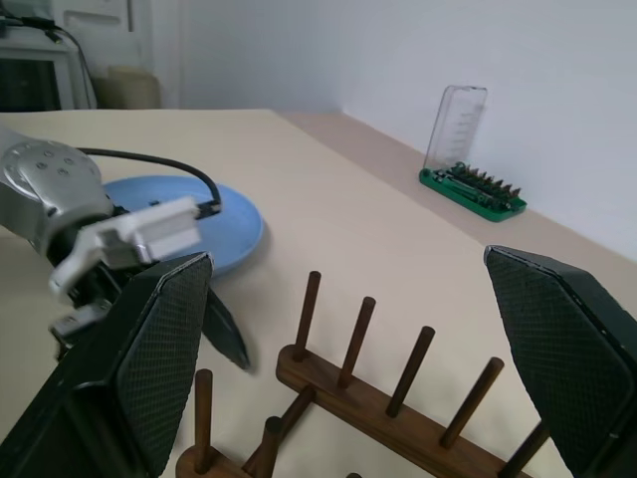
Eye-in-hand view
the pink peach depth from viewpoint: no pink peach in view
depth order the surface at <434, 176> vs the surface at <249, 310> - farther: the surface at <434, 176>
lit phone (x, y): no lit phone in view
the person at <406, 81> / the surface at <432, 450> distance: no person visible
